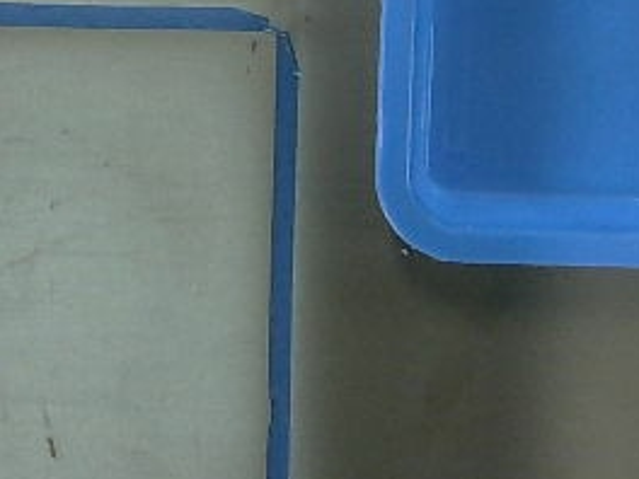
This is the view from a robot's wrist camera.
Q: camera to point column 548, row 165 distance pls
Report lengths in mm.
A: Looks like 493 millimetres.
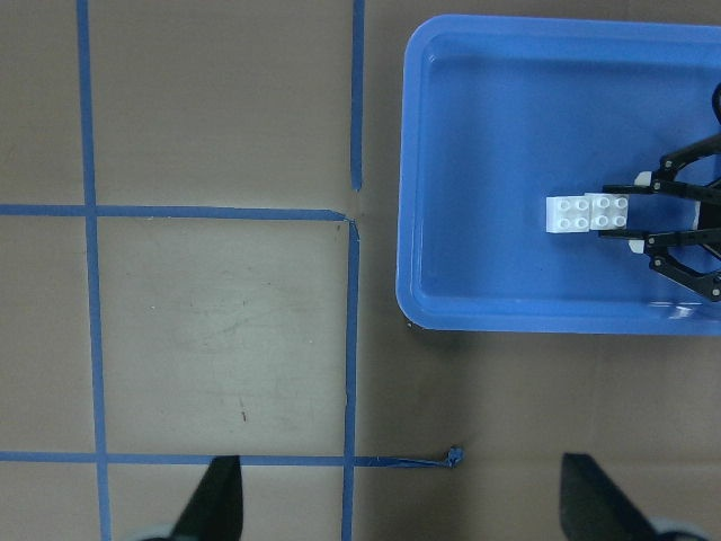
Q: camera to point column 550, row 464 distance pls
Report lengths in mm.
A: Looks like 514 millimetres.
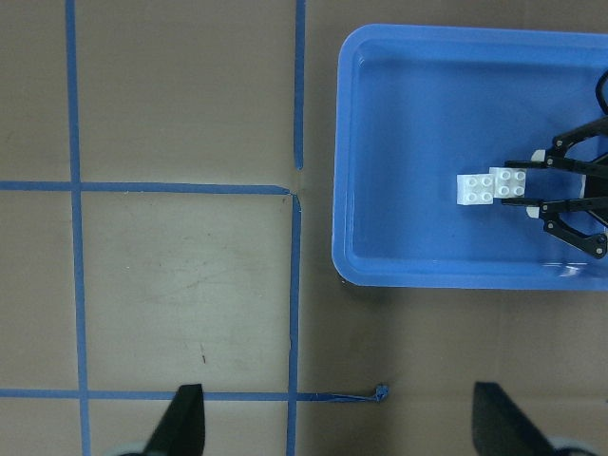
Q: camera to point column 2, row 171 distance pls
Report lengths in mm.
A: Looks like 472 millimetres.
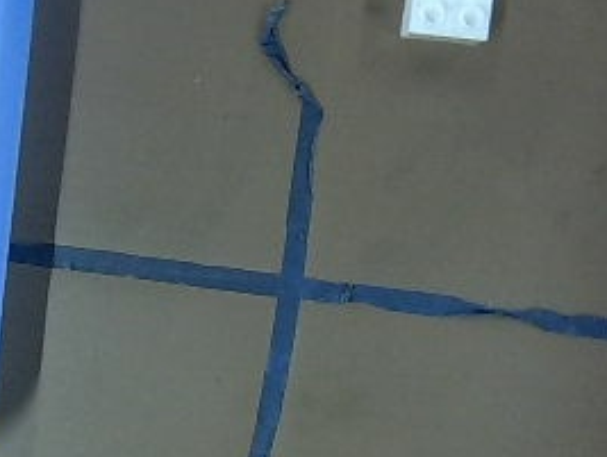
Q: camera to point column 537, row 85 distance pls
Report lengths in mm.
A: Looks like 462 millimetres.
